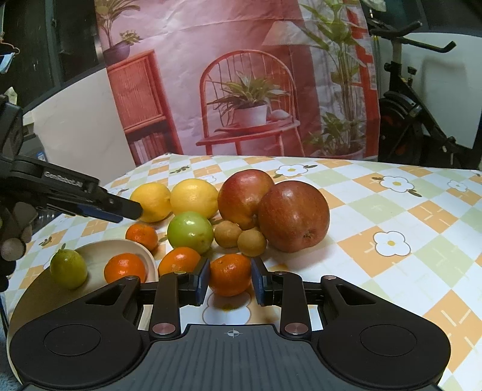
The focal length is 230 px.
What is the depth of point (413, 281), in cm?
13.0
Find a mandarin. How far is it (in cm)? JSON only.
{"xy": [230, 274], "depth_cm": 13.4}
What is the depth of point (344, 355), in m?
0.04
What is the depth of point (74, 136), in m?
1.00
